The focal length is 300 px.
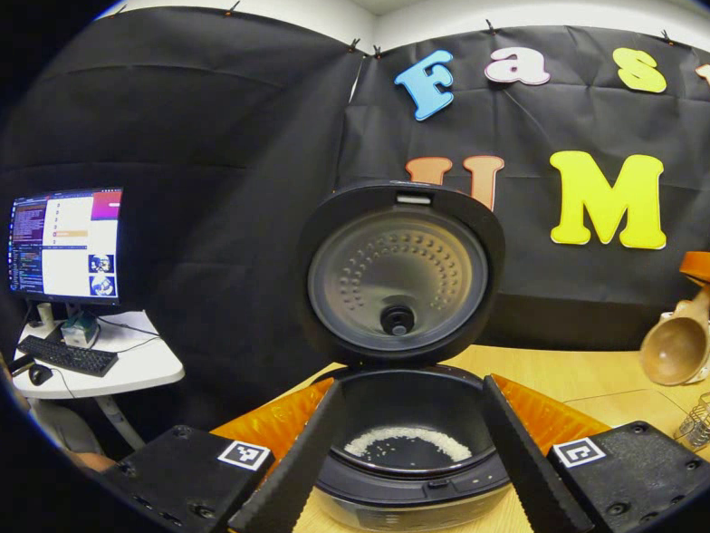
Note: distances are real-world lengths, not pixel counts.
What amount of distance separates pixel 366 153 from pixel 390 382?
2.871 ft

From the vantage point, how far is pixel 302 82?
0.846 m

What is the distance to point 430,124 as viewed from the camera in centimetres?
82.8

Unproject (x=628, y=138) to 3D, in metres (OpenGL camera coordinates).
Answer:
(0.674, 0.387, -0.411)

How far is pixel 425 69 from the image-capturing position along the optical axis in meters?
0.805

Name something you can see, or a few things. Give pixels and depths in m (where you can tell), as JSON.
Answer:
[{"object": "wooden spoon", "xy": [676, 344]}, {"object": "wire chopstick holder", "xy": [705, 421]}, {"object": "monitor", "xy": [66, 244]}, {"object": "white side table", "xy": [139, 373]}, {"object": "rice cooker", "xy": [409, 475], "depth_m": 0.170}]

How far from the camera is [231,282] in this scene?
0.871 meters

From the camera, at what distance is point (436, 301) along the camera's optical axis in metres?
0.306

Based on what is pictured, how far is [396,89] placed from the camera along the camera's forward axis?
89.2cm

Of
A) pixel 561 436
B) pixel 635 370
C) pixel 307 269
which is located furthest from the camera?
pixel 635 370

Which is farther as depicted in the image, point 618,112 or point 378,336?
point 618,112

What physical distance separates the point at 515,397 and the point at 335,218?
0.200m

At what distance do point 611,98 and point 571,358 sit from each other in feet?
2.762

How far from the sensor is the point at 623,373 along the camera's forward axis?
39.6cm

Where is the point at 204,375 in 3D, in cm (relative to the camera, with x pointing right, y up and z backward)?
(-54.4, -41.7, -83.7)

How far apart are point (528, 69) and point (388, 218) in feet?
2.835

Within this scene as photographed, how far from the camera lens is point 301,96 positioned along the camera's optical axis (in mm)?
863

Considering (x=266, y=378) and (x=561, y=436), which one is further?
(x=266, y=378)
